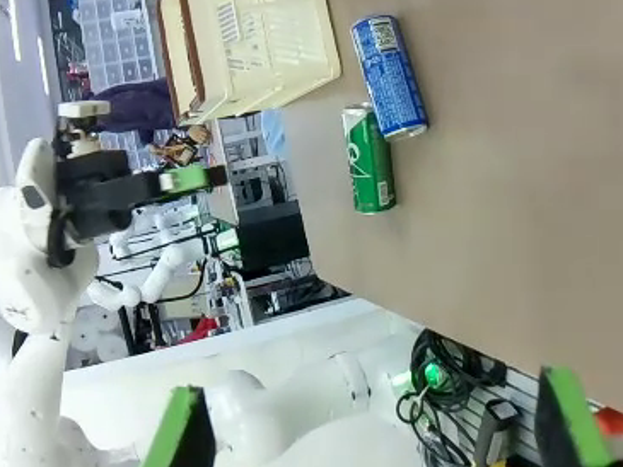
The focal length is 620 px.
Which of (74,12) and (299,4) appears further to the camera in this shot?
(74,12)

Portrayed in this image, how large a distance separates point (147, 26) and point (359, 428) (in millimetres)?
4979

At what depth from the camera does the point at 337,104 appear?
0.882 m

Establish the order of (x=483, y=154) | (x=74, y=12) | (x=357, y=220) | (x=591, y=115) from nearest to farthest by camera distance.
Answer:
(x=591, y=115), (x=483, y=154), (x=357, y=220), (x=74, y=12)

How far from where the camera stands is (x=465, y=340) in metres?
0.646

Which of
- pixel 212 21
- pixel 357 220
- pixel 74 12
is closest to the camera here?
pixel 212 21

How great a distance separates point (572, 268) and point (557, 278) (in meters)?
0.023

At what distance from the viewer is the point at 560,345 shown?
1.558 ft

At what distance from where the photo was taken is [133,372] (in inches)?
71.60

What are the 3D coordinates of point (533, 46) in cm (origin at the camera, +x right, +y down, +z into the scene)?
(16.5, -13.8, 42.4)

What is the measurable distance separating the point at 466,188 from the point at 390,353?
1.704 ft

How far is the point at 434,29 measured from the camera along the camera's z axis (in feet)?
1.834

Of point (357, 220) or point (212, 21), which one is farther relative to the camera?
point (357, 220)

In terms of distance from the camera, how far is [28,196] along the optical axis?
602mm

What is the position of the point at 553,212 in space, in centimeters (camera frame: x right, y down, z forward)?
(18.6, -1.5, 45.0)

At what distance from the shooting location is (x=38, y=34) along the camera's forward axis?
19.405ft

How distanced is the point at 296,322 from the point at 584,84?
175.2 cm

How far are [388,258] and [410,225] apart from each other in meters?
0.107

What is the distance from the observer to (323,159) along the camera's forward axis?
1.007 metres

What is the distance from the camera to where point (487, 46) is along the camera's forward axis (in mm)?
482

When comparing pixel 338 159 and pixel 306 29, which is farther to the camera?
pixel 338 159

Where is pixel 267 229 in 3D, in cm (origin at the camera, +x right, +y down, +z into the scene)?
(-24.0, -2.2, 333.1)

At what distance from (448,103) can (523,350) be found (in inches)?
9.58
